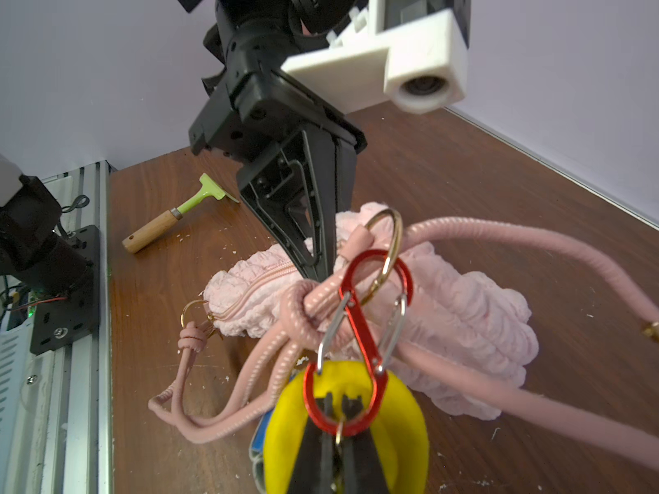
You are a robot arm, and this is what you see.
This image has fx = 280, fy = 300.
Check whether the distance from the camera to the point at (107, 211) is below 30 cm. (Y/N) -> N
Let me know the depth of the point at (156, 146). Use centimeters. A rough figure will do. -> Roughly 64 cm from the viewpoint.
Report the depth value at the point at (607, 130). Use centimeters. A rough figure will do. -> I'd say 42 cm.
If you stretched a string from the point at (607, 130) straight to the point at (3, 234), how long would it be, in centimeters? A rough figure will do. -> ~79 cm
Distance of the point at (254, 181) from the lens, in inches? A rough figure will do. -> Around 7 in.
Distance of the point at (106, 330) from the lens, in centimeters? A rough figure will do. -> The camera is 35 cm from the point at (106, 330).
